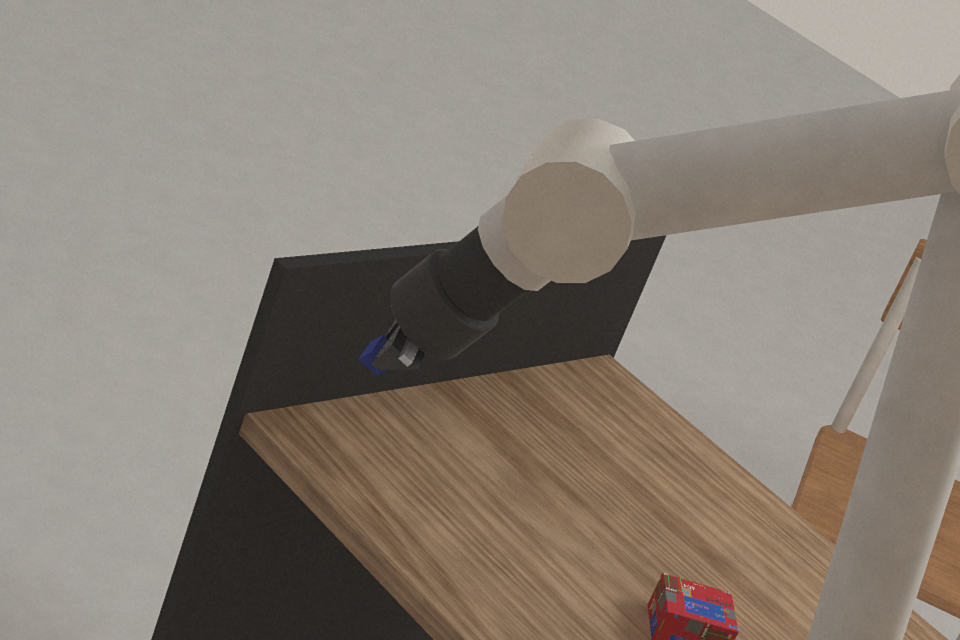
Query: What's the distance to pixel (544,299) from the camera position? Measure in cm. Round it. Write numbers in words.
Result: two hundred nineteen centimetres
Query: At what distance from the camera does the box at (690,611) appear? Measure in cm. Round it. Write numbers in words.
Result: one hundred eighty-three centimetres
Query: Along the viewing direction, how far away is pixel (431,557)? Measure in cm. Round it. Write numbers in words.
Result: one hundred eighty-four centimetres
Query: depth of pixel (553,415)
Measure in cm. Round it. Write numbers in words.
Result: two hundred sixteen centimetres
